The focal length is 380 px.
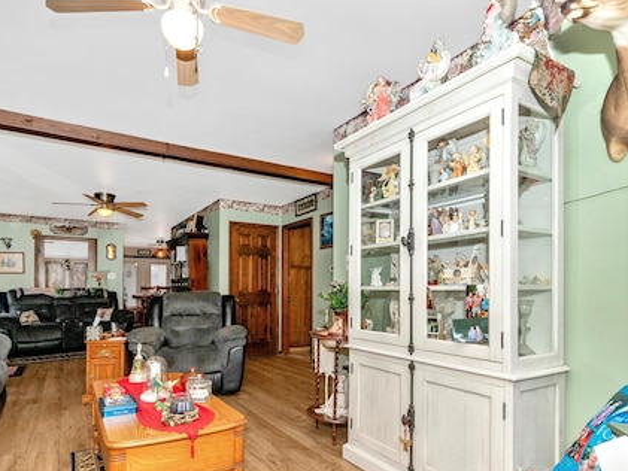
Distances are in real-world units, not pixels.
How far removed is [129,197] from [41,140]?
8.04 feet

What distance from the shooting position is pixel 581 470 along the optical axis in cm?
145

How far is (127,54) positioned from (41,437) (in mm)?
2772

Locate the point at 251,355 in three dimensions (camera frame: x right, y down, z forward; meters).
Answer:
(-1.04, 1.98, 5.93)

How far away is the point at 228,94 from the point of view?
122 inches

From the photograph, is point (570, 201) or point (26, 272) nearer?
point (570, 201)

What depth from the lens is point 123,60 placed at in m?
2.58

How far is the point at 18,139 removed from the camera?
3.75 metres

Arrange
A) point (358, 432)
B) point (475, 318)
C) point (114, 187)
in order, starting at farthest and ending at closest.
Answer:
point (114, 187)
point (358, 432)
point (475, 318)

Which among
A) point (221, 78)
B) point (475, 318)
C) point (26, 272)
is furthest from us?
point (26, 272)

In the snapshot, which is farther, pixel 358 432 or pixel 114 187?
pixel 114 187

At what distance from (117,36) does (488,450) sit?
2.99 m

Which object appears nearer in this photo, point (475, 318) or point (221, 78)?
point (475, 318)

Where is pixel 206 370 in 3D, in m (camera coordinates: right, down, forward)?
(-1.08, 1.36, 3.56)

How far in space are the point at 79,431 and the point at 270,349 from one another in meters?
3.74

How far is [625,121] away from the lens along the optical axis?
1.91 metres

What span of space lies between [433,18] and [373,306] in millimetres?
1698

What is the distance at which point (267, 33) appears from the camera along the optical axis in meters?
1.87

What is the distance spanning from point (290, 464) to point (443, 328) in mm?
1306

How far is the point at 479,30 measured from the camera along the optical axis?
2548 mm

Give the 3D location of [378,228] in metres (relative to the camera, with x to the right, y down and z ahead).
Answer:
(0.40, -0.02, 2.58)

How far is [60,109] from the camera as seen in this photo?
10.5 ft

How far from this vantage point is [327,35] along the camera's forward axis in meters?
2.45
